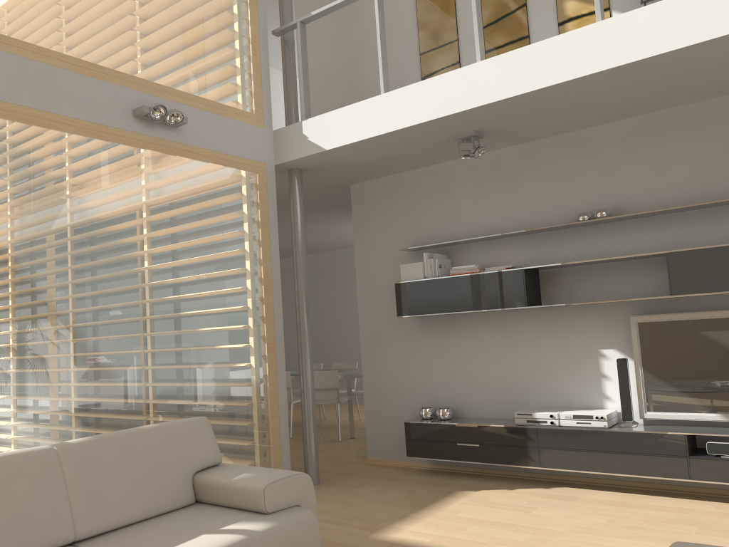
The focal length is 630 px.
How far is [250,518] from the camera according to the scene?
117 inches

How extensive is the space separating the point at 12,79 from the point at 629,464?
15.1 feet

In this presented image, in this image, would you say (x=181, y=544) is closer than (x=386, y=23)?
Yes

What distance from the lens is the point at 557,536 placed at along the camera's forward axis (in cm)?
367

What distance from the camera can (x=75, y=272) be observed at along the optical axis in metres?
3.85

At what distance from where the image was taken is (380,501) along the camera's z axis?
465 cm

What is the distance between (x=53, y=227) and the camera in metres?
3.77

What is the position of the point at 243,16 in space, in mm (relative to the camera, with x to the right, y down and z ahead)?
(-1007, -2129, 5237)

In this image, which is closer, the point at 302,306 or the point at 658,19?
the point at 658,19

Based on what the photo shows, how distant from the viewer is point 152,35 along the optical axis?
4.49m

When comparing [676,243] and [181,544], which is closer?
[181,544]

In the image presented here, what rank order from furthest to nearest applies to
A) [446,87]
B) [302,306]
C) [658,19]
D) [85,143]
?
[302,306], [446,87], [85,143], [658,19]

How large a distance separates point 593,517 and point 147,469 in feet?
8.91

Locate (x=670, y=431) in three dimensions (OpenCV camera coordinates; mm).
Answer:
(2035, 1052, 4192)

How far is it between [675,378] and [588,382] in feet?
2.08

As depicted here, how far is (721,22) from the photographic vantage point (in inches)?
133

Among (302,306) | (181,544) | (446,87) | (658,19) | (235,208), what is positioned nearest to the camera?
(181,544)

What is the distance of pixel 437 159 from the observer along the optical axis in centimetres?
552

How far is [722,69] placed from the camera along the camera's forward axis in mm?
3839

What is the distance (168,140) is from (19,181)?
1124 millimetres

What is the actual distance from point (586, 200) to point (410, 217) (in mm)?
1610

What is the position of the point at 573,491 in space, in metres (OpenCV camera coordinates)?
(1.52, 1.58, 4.58)

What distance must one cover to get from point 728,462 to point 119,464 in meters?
3.60
